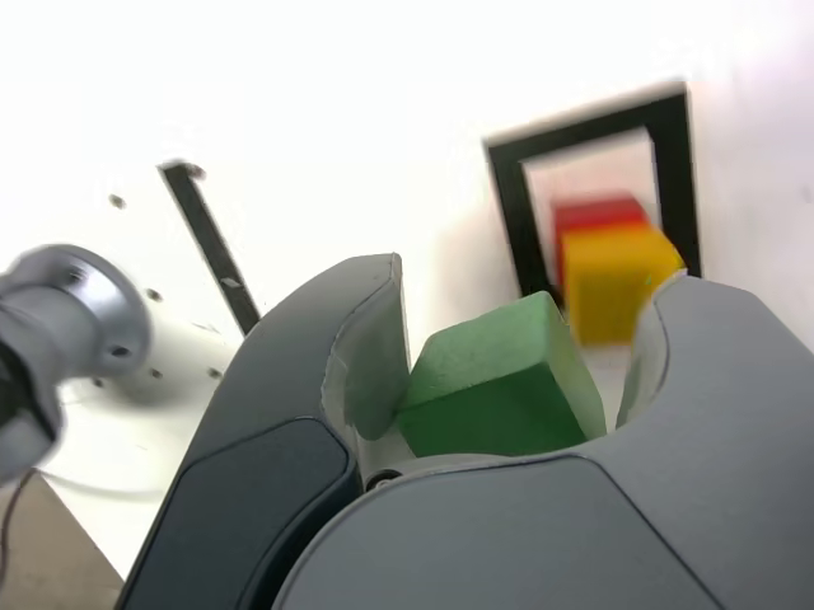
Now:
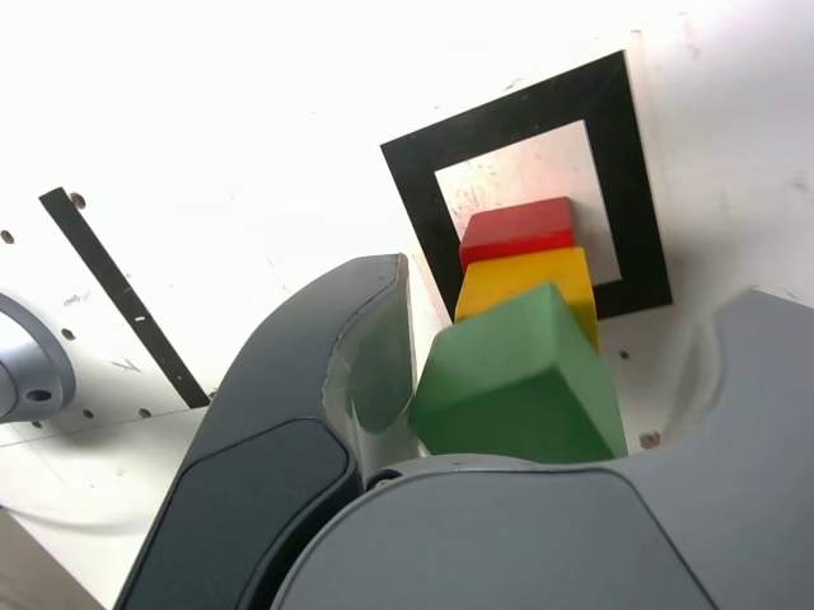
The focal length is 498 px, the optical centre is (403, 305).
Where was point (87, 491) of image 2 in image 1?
[134, 453]
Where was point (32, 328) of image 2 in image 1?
[124, 288]
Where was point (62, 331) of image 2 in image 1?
[150, 292]
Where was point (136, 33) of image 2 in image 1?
[286, 35]
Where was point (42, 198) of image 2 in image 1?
[160, 167]
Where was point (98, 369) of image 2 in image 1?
[177, 330]
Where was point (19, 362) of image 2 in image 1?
[110, 318]
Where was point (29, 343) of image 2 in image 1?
[121, 301]
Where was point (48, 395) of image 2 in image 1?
[129, 353]
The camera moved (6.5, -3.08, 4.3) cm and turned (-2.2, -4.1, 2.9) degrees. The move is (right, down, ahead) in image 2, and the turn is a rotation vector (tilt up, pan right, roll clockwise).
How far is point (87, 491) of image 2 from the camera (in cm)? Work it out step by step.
Same point in image 1: (134, 453)
Lens distortion: small
Corrected for the turn = (134, 453) rotated by (2.2, 4.1, -2.9) degrees = (188, 440)
Shift in x = 188 - 87 = 101 px
Pixels from centre = 188 - 403 = -215 px
Depth = (focal length * move right - pixels from centre * move ahead) / shift = (498 * 6.5 - (-215) * 4.3) / 101 = (3237 - (-924.5)) / 101 = 4161.5 / 101 = 41.2 cm
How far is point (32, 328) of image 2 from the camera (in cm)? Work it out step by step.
Same point in image 1: (124, 288)
Lens distortion: small
Corrected for the turn = (124, 288) rotated by (2.2, 4.1, -2.9) degrees = (168, 283)
Shift in x = 168 - 32 = 136 px
Pixels from centre = 168 - 403 = -235 px
Depth = (focal length * move right - pixels from centre * move ahead) / shift = (498 * 6.5 - (-235) * 4.3) / 136 = (3237 - (-1010.5)) / 136 = 4247.5 / 136 = 31.2 cm
